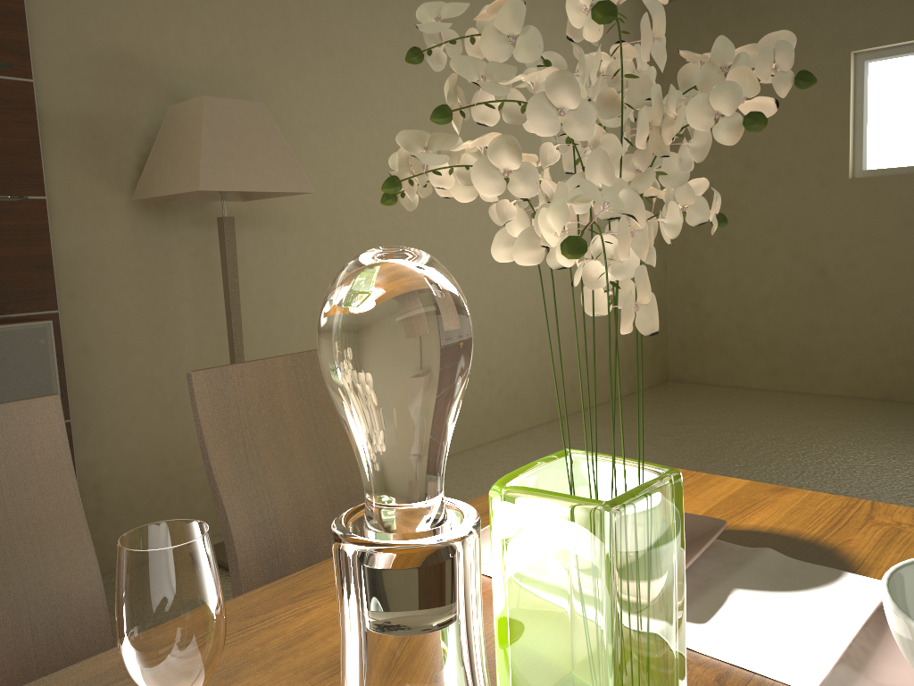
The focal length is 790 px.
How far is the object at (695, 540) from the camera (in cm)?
105.7
